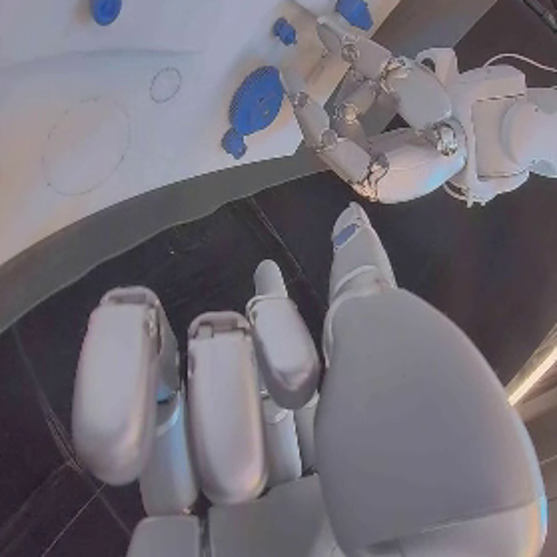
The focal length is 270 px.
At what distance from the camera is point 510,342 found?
0.869 metres

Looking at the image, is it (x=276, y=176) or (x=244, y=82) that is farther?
(x=276, y=176)

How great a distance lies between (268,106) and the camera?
249mm

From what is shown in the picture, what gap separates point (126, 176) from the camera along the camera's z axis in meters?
0.206

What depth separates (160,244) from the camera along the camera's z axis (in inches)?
29.16

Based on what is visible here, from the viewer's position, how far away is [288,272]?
36.43 inches

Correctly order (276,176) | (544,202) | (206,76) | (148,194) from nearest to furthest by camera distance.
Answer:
(206,76) < (148,194) < (276,176) < (544,202)

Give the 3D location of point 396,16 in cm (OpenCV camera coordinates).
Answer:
(13.6, -28.9, 28.0)

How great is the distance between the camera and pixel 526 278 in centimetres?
81.2

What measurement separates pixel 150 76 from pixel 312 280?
0.811 m

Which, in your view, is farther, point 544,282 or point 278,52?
point 544,282

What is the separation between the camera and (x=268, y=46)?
8.38 inches

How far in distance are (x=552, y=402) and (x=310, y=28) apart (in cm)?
339.1

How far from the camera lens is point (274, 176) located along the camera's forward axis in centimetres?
43.9

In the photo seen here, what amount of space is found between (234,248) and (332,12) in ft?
2.257

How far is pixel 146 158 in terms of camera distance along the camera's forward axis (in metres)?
0.211

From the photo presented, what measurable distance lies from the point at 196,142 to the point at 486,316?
1.150 metres

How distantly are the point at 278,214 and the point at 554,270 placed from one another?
3.962ft

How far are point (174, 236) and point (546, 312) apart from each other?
149.6 centimetres

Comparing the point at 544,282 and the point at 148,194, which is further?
the point at 544,282

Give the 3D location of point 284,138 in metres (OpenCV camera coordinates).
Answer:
(0.003, -0.156, 0.365)

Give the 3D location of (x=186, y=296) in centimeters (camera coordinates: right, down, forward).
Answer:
(-26.1, 3.7, 75.7)

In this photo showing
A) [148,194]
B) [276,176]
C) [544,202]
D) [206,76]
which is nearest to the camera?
[206,76]
